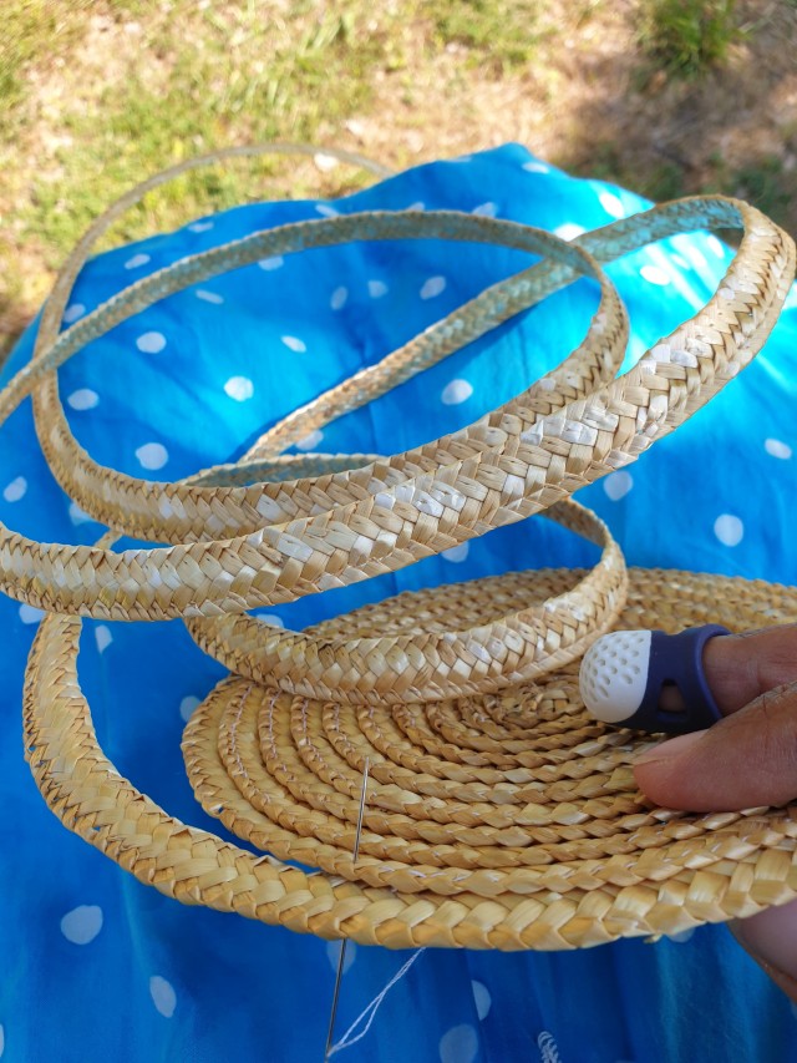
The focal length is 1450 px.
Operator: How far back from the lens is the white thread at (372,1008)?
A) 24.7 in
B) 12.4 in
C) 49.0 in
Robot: B)
